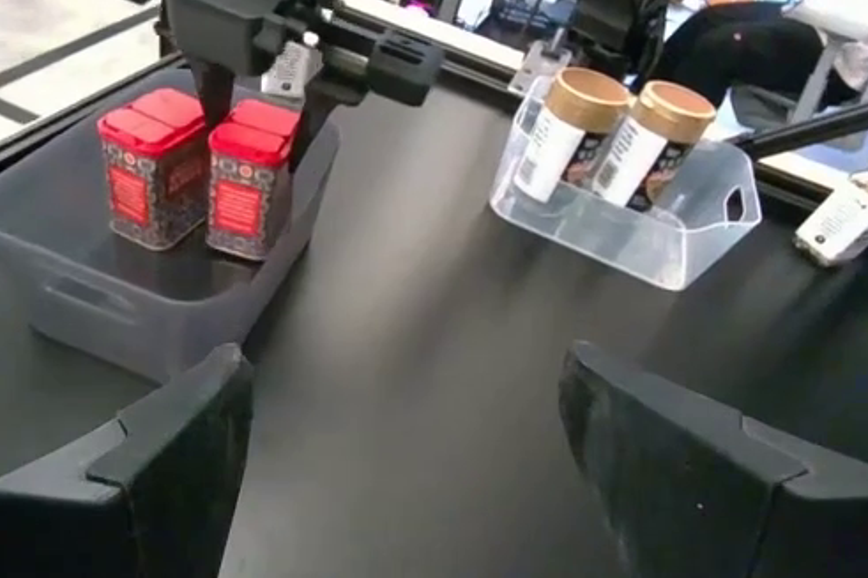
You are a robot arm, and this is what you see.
Q1. In this photo, with respect to the tan-lidded round jar at (587, 98), does the red square-topped spice tin at (156, 135) appear left or right?
A1. left

Q2. Toward which side of the frame must the red cap at (237, 142) be moved to get to the tan-lidded round jar at (587, 98)? Say left or right.
A2. right

